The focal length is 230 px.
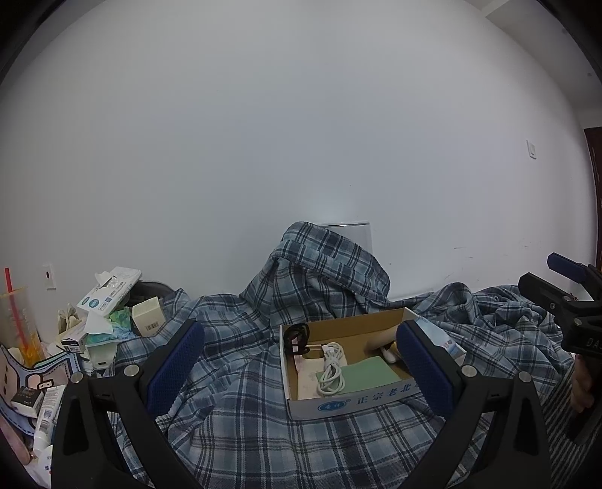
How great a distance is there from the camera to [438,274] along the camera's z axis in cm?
60.4

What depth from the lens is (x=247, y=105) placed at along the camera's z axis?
18.51 inches

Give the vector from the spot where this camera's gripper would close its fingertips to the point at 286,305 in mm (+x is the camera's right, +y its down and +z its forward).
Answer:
(-24, 54, 264)

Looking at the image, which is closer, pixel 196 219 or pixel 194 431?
pixel 194 431

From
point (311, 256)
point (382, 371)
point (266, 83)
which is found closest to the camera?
point (382, 371)

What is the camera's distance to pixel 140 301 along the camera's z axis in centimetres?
43.6

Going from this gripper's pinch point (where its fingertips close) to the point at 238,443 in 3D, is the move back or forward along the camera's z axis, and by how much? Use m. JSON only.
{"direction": "forward", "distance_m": 0.045}

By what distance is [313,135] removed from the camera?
1.649 feet

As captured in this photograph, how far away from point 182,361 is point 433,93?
2.753ft

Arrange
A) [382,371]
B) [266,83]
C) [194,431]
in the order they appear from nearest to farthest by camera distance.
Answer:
[194,431] → [382,371] → [266,83]

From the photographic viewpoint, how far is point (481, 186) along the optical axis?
57.5 cm

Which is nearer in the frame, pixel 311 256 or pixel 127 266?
pixel 311 256

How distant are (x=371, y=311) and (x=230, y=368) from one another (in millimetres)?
270

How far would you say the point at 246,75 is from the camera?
1.482 feet

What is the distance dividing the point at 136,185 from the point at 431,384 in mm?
658

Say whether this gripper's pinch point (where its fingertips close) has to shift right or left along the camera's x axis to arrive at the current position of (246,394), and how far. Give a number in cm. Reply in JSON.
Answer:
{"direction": "left", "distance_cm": 6.5}

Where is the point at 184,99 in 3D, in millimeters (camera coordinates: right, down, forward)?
(-300, -400, 443)

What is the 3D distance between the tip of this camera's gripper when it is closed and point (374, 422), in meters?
0.189

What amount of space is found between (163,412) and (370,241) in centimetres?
46.1

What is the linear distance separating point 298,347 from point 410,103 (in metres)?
0.685

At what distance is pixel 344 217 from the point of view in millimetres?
545

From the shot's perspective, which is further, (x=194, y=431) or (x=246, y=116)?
(x=246, y=116)

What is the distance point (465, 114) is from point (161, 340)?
40.67 inches

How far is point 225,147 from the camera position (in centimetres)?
48.4

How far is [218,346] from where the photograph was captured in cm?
34.2

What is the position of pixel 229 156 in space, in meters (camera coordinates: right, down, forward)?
(-0.165, -0.228, 0.489)

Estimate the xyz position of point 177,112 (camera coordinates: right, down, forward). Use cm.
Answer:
(-31.5, -36.2, 44.8)
